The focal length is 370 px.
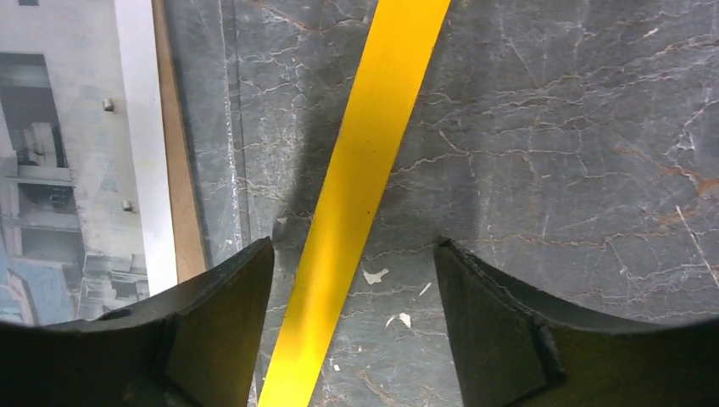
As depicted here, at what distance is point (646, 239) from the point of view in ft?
0.476

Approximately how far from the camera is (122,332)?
0.054 meters

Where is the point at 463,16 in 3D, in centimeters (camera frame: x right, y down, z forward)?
(3.7, -6.6, 12.8)

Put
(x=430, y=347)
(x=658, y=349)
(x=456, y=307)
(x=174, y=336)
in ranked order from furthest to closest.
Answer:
(x=430, y=347) → (x=456, y=307) → (x=174, y=336) → (x=658, y=349)

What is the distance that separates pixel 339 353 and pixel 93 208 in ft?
0.417

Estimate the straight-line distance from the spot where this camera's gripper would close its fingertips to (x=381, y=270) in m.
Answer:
0.018

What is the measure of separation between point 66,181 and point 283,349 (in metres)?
0.120

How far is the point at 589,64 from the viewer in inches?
5.08

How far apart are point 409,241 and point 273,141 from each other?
69 mm

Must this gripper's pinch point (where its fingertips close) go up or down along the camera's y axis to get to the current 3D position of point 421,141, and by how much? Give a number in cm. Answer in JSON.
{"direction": "up", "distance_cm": 4.1}

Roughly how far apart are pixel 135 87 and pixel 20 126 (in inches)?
2.19

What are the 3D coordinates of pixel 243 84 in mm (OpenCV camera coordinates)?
(-44, -46, 140)

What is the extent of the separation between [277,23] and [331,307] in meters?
0.117

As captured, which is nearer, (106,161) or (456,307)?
(456,307)

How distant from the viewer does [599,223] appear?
0.475 ft

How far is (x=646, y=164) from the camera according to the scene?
137 millimetres

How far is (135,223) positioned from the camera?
158 millimetres

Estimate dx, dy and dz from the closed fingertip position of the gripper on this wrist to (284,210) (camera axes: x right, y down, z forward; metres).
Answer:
(-0.029, -0.014, 0.004)

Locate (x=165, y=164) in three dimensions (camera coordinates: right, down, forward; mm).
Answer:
(-78, -17, 149)

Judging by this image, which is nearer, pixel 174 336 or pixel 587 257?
pixel 174 336

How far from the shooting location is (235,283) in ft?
0.329

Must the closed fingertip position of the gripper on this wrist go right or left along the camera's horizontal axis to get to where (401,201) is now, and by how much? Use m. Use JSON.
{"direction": "right", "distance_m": 0.019}

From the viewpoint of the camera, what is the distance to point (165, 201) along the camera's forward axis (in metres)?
0.154

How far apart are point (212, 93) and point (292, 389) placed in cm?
14.0

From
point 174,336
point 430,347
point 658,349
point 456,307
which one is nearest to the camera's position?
point 658,349

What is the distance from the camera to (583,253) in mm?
149

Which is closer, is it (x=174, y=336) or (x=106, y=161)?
(x=174, y=336)
